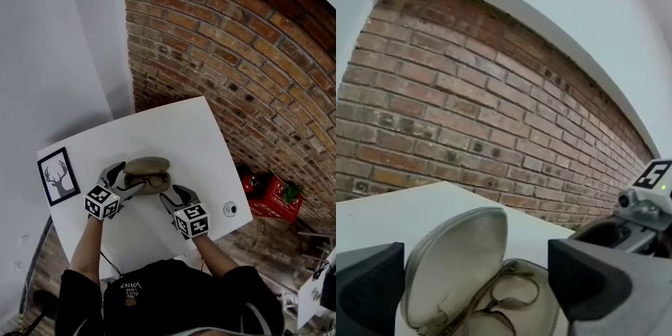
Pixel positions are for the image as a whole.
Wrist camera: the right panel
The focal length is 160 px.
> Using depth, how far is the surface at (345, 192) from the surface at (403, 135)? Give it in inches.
11.4 in
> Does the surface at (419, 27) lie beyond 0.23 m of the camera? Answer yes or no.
yes
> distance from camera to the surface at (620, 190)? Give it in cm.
126.1 cm
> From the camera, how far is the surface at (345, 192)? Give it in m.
0.376 m
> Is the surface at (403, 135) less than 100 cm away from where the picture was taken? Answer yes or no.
yes
